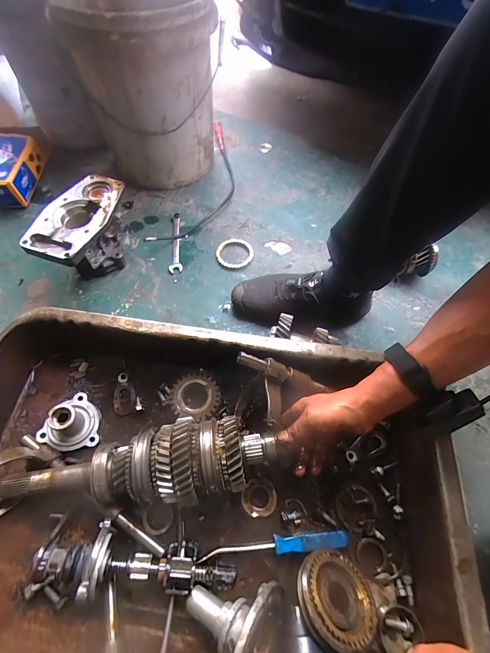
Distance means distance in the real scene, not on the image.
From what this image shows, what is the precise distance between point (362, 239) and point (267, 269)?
0.881ft

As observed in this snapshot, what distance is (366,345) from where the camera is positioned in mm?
560

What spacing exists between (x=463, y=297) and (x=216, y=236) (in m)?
0.478

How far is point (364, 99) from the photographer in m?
0.969

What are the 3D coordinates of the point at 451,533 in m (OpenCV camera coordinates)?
(0.227, 0.228, 0.333)

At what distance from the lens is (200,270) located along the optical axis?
2.050ft

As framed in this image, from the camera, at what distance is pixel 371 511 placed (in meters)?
0.420

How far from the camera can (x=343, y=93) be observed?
1.139 metres

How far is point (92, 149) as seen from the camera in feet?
2.370

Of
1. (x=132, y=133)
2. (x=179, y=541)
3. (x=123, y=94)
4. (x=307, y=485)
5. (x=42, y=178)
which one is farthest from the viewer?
(x=42, y=178)

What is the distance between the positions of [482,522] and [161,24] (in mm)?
862

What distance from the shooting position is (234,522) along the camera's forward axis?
1.338ft

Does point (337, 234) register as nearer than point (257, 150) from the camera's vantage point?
Yes

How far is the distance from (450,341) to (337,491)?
0.861 ft

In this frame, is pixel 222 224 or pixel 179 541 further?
pixel 222 224

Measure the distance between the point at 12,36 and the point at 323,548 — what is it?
102.9cm

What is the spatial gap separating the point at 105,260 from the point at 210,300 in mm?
210

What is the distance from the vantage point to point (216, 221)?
69.0 centimetres

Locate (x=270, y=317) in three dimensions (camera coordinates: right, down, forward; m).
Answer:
(0.046, -0.016, 0.555)

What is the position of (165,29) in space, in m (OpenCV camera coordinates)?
(-0.121, -0.452, 0.460)

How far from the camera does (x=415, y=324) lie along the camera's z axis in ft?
1.885

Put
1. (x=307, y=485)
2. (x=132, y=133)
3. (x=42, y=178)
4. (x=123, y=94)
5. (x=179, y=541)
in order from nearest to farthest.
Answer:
(x=179, y=541) → (x=307, y=485) → (x=123, y=94) → (x=132, y=133) → (x=42, y=178)

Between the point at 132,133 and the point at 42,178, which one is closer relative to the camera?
the point at 132,133
